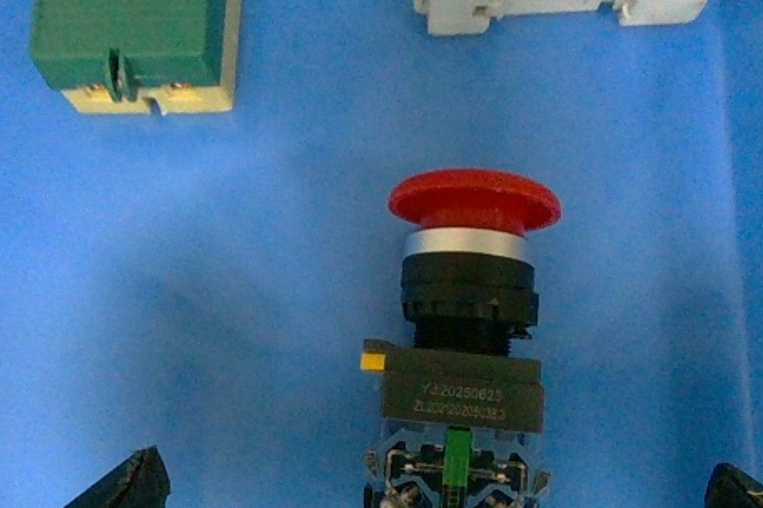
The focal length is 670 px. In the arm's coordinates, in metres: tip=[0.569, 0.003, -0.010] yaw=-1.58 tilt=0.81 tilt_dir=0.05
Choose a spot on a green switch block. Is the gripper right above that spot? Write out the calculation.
Green switch block: at (139, 7)
Going straight down, the gripper lands at: (414, 469)
Gap right in the picture ≈ -0.064 m
Gap up in the picture ≈ 0.104 m
Picture right, in the arm's axes = (cos(yaw), sin(yaw)) = (cos(-1.58), sin(-1.58)) = (-0.009, -1.000)
Picture up, in the arm's axes = (-sin(yaw), cos(yaw)) = (1.000, -0.009)
Move = gap right * picture right + gap up * picture up = -0.064 * (-0.009, -1.000) + 0.104 * (1.000, -0.009) = (0.105, 0.063) m
New position = tip + move = (0.569, 0.003) + (0.105, 0.063) = (0.674, 0.066) m
Length of the move = sqrt(0.105^2 + 0.063^2) = 0.122 m
Lined up (within 0.02 m)? 0.122 >= 0.02, so no
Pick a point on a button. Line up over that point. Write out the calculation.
Button: at (464, 358)
Going straight down, the gripper lands at: (414, 469)
Gap right in the picture ≈ 0.010 m
Gap up in the picture ≈ 0.021 m
Picture right, in the arm's axes = (cos(yaw), sin(yaw)) = (cos(-1.58), sin(-1.58)) = (-0.009, -1.000)
Picture up, in the arm's axes = (-sin(yaw), cos(yaw)) = (1.000, -0.009)
Move = gap right * picture right + gap up * picture up = 0.010 * (-0.009, -1.000) + 0.021 * (1.000, -0.009) = (0.021, -0.010) m
New position = tip + move = (0.569, 0.003) + (0.021, -0.010) = (0.590, -0.007) m
Length of the move = sqrt(0.021^2 + (-0.010)^2) = 0.023 m
Lined up already (within 0.02 m)? 0.023 >= 0.02, so no
